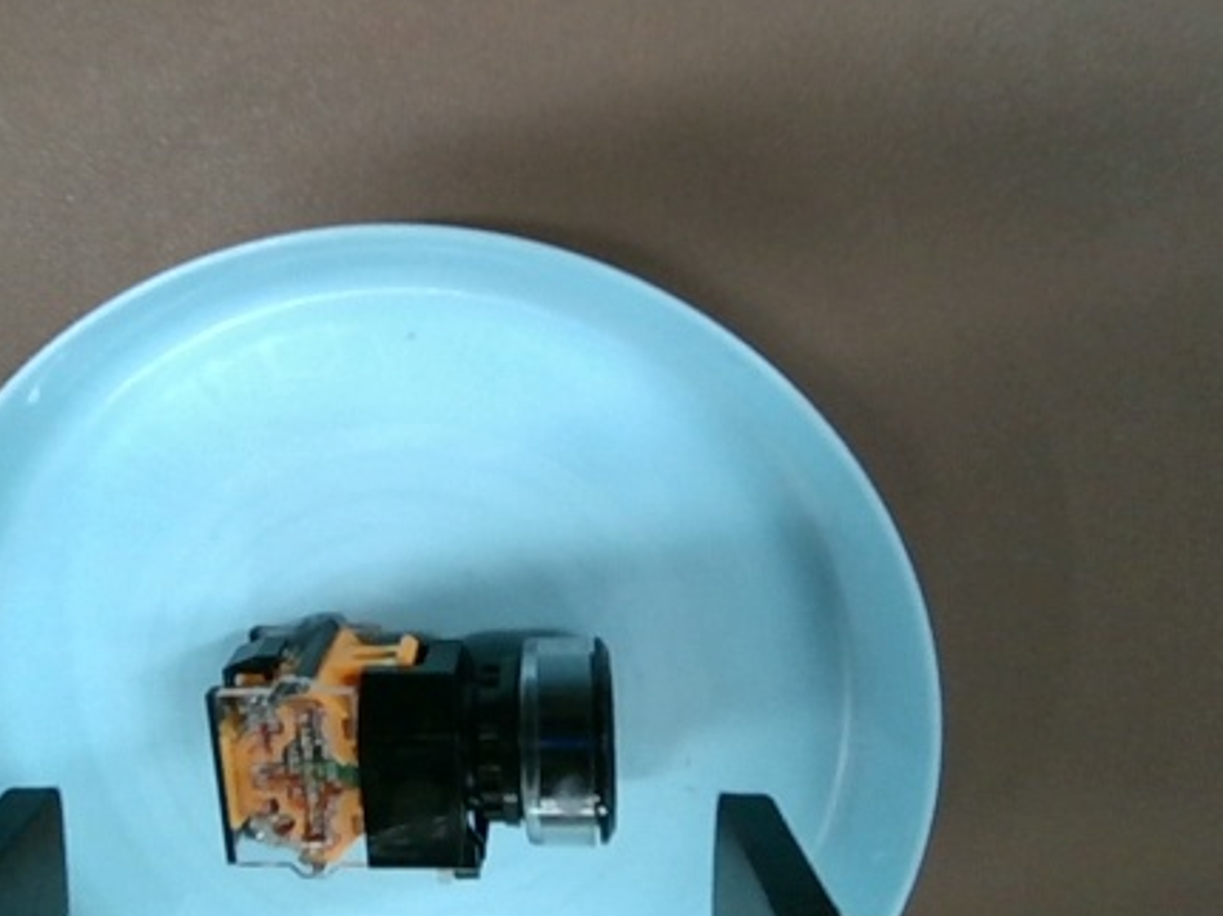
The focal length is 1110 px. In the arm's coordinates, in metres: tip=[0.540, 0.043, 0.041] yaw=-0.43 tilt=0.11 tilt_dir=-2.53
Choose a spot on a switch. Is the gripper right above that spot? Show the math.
Switch: pixel (405, 752)
Where the gripper would land: (400, 802)
Offset right in the image: about 0.002 m
Offset up in the image: about 0.008 m
Image right, in the arm's axes = (cos(yaw), sin(yaw)) = (cos(-0.43), sin(-0.43)) = (0.909, -0.417)
Image up, in the arm's axes = (-sin(yaw), cos(yaw)) = (0.417, 0.909)
Move = offset right * image right + offset up * image up = 0.002 * (0.909, -0.417) + 0.008 * (0.417, 0.909) = (0.005, 0.006) m
Goal = tip + move = (0.540, 0.043) + (0.005, 0.006) = (0.545, 0.049) m
Distance to move = sqrt(0.005^2 + 0.006^2) = 0.008 m
Lined up (within 0.02 m)? 0.008 < 0.02, so yes
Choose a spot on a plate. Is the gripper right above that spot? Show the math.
Plate: pixel (396, 354)
Where the gripper would land: (400, 802)
Offset right in the image: about 0.000 m
Offset up in the image: about 0.070 m
Image right, in the arm's axes = (cos(yaw), sin(yaw)) = (cos(-0.43), sin(-0.43)) = (0.909, -0.417)
Image up, in the arm's axes = (-sin(yaw), cos(yaw)) = (0.417, 0.909)
Move = offset right * image right + offset up * image up = 0.000 * (0.909, -0.417) + 0.070 * (0.417, 0.909) = (0.029, 0.064) m
Goal = tip + move = (0.540, 0.043) + (0.029, 0.064) = (0.569, 0.107) m
Distance to move = sqrt(0.029^2 + 0.064^2) = 0.070 m
Lined up (within 0.02 m)? 0.070 >= 0.02, so no
